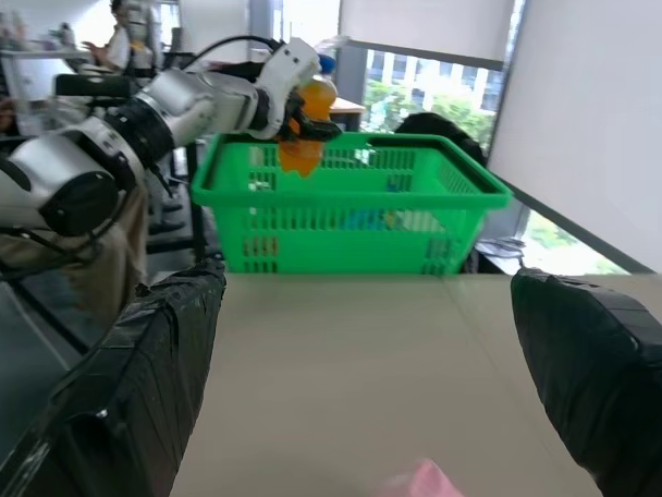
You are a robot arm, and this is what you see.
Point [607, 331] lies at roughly 7.0 centimeters from the camera.
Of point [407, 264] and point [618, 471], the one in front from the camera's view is point [618, 471].
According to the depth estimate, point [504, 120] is 113.8 centimeters from the camera.
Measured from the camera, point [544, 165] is 101.4 centimeters away.
